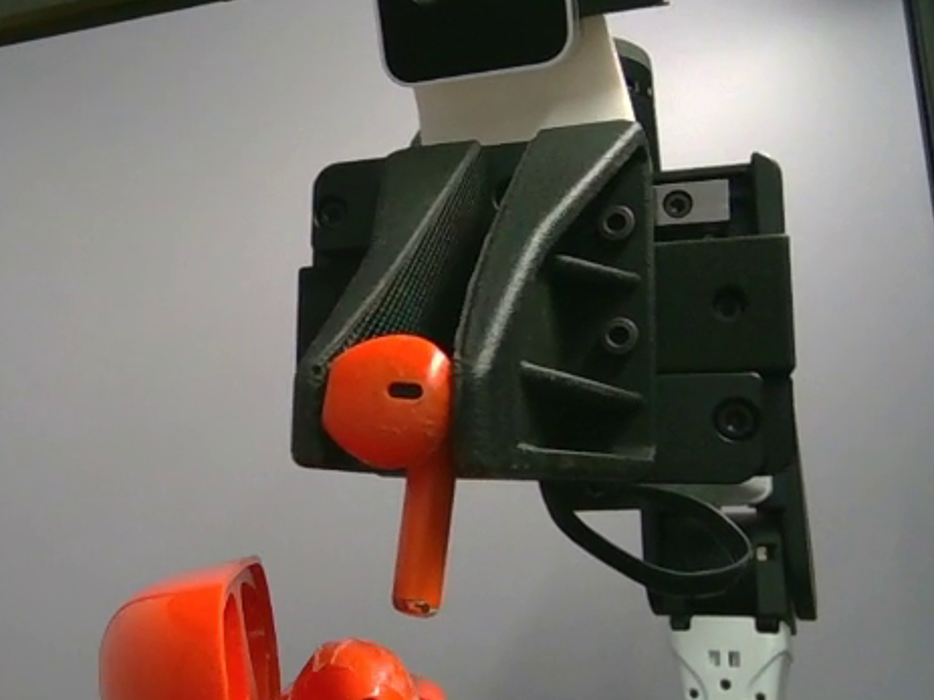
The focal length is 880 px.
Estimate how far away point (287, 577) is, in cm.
84.9
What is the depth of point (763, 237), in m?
0.163
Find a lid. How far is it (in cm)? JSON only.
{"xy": [192, 638], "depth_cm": 8.5}
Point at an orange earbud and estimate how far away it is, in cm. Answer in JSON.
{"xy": [388, 382], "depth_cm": 9.6}
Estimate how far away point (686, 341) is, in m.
0.165
